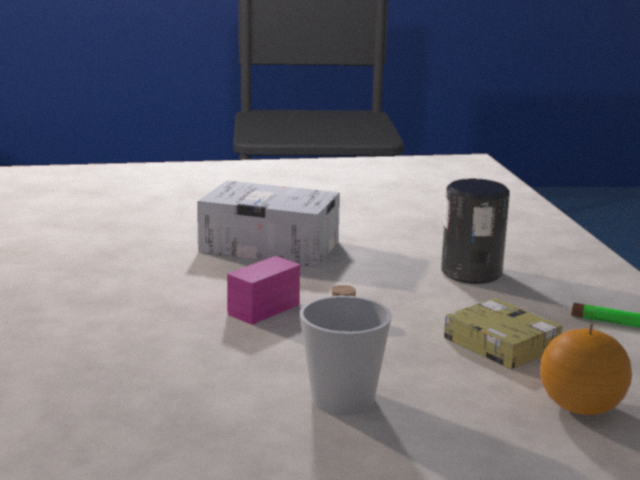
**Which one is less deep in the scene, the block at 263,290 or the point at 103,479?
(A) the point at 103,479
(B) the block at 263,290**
A

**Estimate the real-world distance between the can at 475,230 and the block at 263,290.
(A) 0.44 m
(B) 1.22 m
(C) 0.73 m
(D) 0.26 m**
D

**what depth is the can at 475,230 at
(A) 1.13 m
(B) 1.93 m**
A

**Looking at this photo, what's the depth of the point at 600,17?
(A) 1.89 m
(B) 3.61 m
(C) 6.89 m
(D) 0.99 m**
B

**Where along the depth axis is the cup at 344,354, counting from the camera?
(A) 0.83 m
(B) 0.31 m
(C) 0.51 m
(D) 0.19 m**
A

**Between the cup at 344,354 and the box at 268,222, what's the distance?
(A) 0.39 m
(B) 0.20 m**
A

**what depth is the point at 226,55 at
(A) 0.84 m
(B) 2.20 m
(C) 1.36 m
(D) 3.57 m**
D

